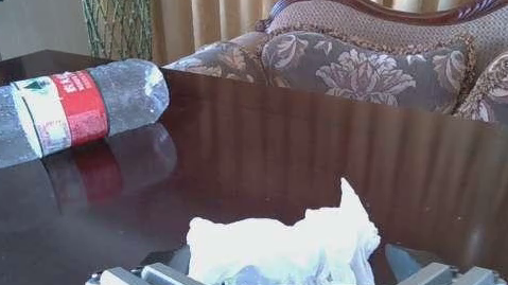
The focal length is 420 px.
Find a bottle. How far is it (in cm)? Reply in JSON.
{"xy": [15, 123], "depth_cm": 31.2}
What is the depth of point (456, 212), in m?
0.269
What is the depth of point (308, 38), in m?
1.423
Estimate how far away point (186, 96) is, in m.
0.466
